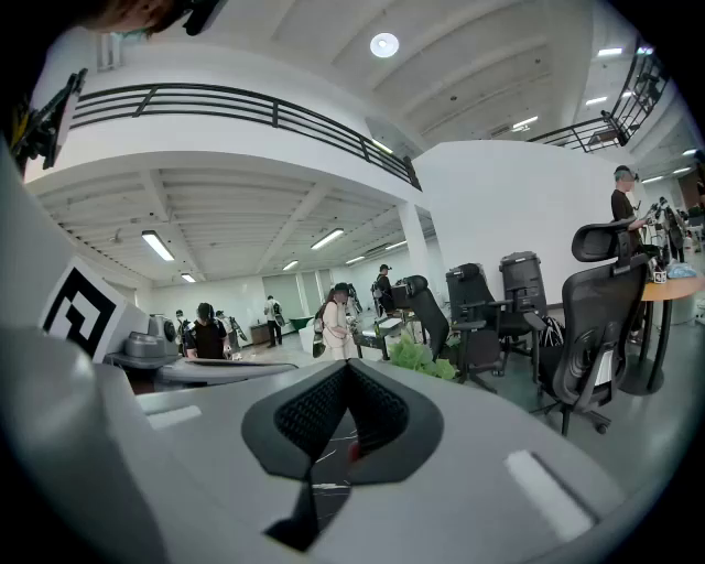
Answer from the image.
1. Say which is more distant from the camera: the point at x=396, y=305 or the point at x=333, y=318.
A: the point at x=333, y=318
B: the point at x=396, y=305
B
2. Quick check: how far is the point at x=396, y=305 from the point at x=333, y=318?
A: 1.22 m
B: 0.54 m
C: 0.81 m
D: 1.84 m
D
